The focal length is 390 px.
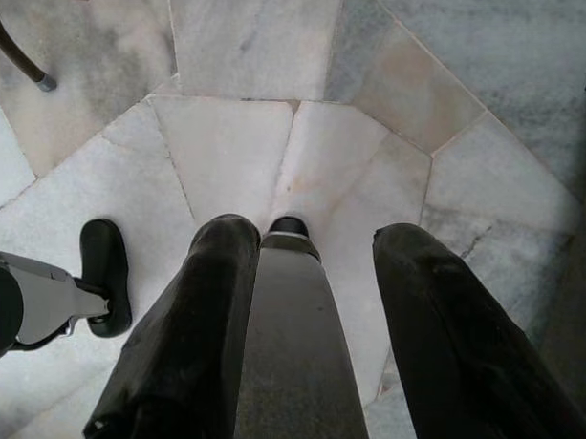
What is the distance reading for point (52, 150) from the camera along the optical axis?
62.3 centimetres

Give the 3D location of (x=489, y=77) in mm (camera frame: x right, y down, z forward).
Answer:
(316, -228, 613)

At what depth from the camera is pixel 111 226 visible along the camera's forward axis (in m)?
0.625

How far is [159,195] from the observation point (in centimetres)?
62.6

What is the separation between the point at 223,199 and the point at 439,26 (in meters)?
0.443

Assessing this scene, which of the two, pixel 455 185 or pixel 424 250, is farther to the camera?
pixel 455 185

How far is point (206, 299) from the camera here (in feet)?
0.206

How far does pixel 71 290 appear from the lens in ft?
1.524

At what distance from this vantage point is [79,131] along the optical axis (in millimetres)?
619

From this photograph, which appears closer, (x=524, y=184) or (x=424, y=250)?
(x=424, y=250)

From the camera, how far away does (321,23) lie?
0.603m

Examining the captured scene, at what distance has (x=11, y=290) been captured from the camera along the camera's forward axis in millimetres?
338

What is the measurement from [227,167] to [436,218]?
350mm

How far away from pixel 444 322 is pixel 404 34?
0.643 metres

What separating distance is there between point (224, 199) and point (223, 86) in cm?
18.1

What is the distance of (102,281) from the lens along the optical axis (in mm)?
599

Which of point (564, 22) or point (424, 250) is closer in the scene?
point (424, 250)

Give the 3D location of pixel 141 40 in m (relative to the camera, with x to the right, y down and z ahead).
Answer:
(-0.241, -0.285, 0.604)

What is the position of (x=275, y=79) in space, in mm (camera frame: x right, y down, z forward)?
(-28, -224, 609)

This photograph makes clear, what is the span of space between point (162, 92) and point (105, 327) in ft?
1.263

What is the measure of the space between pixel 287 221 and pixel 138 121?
0.289m
